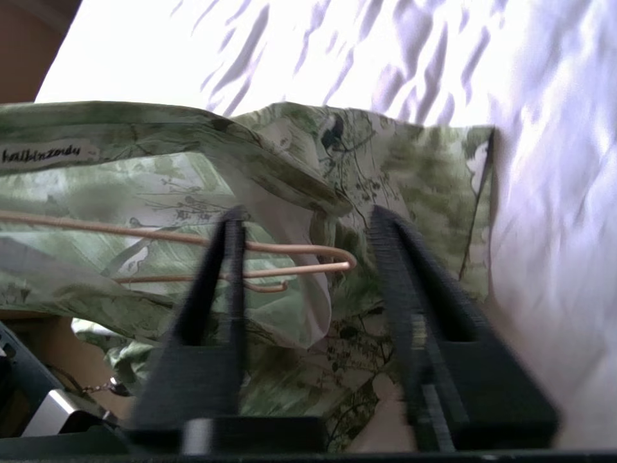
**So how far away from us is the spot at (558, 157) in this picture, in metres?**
around 0.353 m

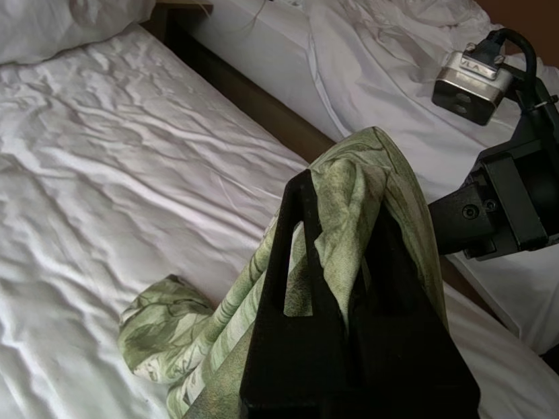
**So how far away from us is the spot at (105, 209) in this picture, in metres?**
around 0.596 m

